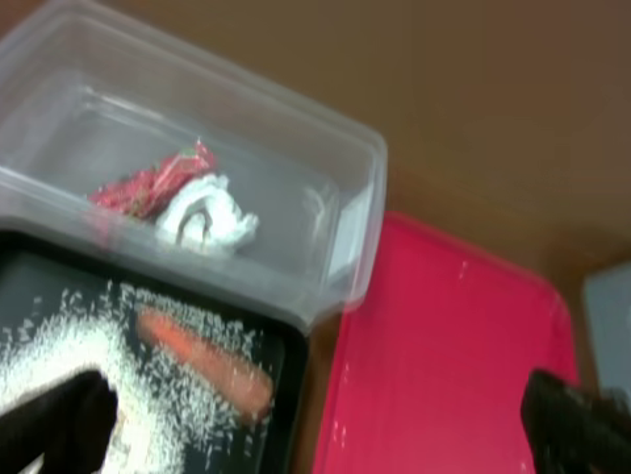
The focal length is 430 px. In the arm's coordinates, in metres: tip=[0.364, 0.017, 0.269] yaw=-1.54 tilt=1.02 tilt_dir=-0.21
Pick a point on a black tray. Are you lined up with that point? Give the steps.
Black tray: at (9, 263)
Going straight down, the gripper lands at: (182, 452)
Error right in the image ≈ -0.156 m
Error up in the image ≈ 0.130 m
Image right, in the arm's axes = (cos(yaw), sin(yaw)) = (cos(-1.54), sin(-1.54)) = (0.031, -1.000)
Image up, in the arm's axes = (-sin(yaw), cos(yaw)) = (1.000, 0.031)
Move = error right × image right + error up × image up = -0.156 × (0.031, -1.000) + 0.130 × (1.000, 0.031) = (0.125, 0.160) m
Goal = tip + move = (0.364, 0.017) + (0.125, 0.160) = (0.489, 0.177) m
Distance to move = √(0.125² + 0.160²) = 0.203 m
Lined up (within 0.02 m)? 0.203 ≥ 0.02, so no
